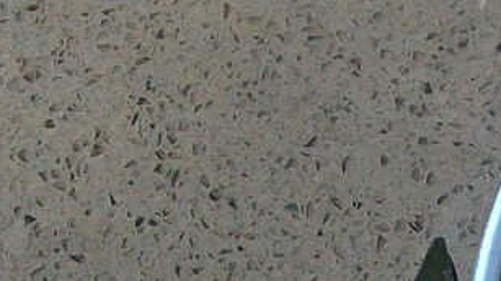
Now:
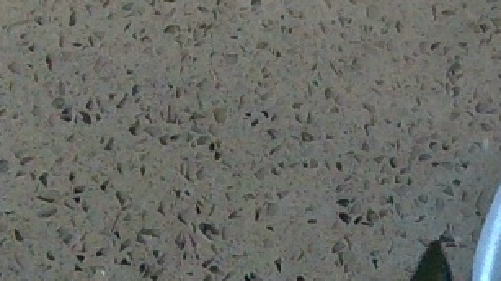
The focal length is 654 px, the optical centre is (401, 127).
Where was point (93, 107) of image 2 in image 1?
out of view
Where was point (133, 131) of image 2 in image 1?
out of view
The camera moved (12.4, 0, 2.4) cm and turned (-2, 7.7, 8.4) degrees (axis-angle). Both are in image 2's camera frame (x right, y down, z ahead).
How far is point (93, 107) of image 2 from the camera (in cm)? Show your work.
Same point in image 1: out of view, so can't triangulate
Estimated depth ≈ 14.0 cm
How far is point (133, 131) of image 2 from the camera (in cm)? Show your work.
Same point in image 1: out of view, so can't triangulate
Estimated depth ≈ 14.0 cm
